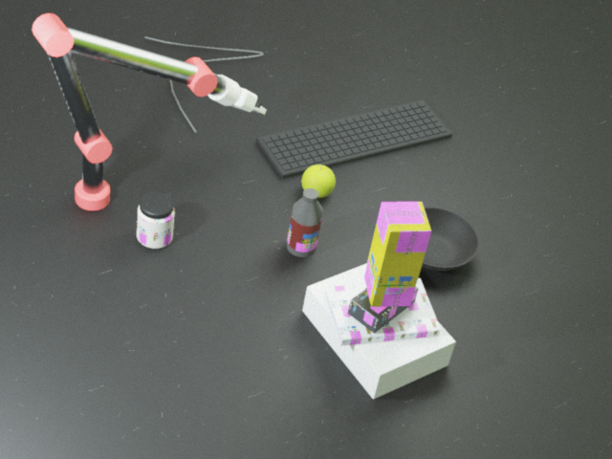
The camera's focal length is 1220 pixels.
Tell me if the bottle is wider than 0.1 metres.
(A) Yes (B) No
B
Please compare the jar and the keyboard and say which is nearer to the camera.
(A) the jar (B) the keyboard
A
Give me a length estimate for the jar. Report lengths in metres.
0.1 metres
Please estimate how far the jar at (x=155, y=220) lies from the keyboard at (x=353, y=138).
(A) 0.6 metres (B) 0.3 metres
A
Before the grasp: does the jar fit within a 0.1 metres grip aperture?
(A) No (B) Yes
B
